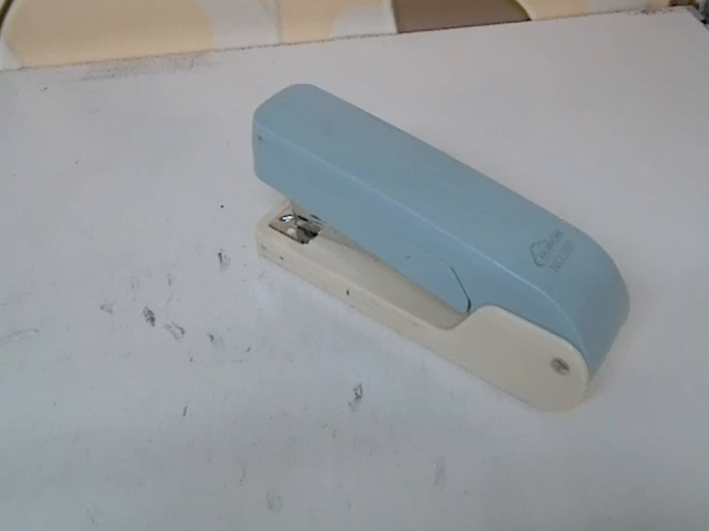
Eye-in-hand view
Query: So how far away from us is the point at [625, 251] in this picture? Tell me briefly.
Result: I'd say 0.286 meters.
Query: So how far away from us is the point at [184, 292] in this picture? Tell me briefly.
Result: I'd say 0.294 meters.
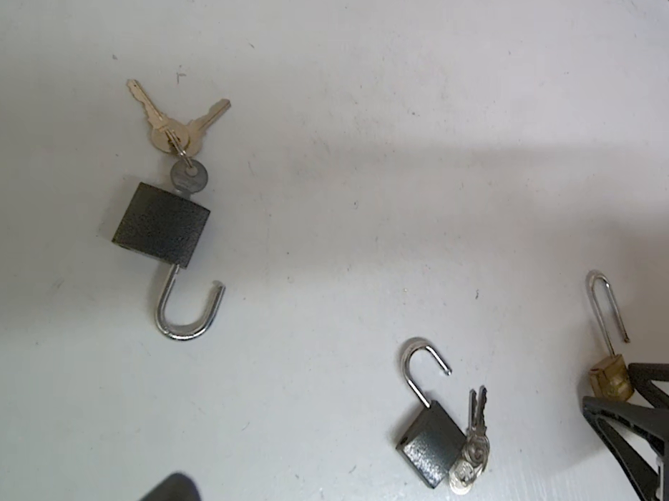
Query: So how far away from us is the point at [465, 33] in this picture? Tell me briefly.
Result: I'd say 0.317 meters.
Query: So how far away from us is the point at [38, 280] in this picture? Tell me briefly.
Result: I'd say 0.238 meters.
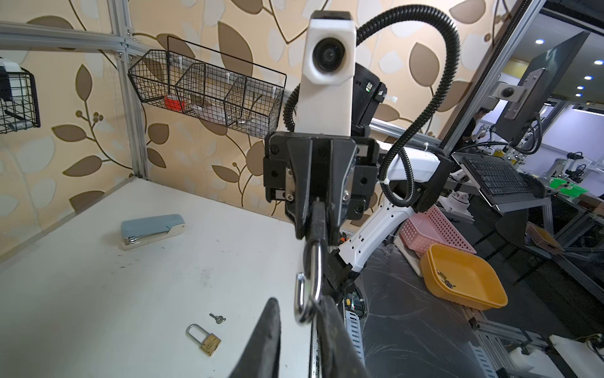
Query: So how far away from us is the point at [538, 111] in this picture? Tell me briefly.
Result: I'd say 0.449 meters.
Query: So how far away from us is the point at [478, 174] in this picture? Tell me briefly.
Result: I'd say 0.588 meters.
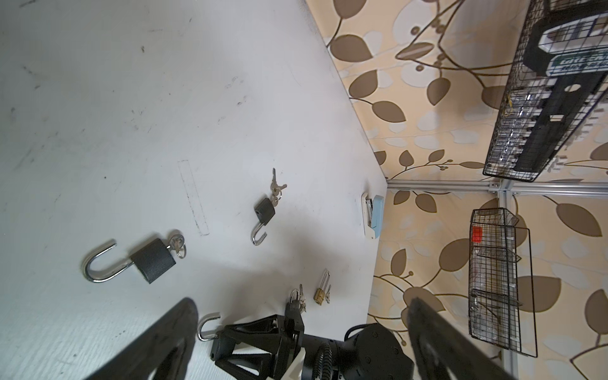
Query: So how far away from us is the point at [444, 230] in this picture? Tell me briefly.
Result: I'd say 0.852 meters.
Query: So how far away from us is the point at [157, 267] in this picture? Tell me briefly.
Result: I'd say 0.214 meters.
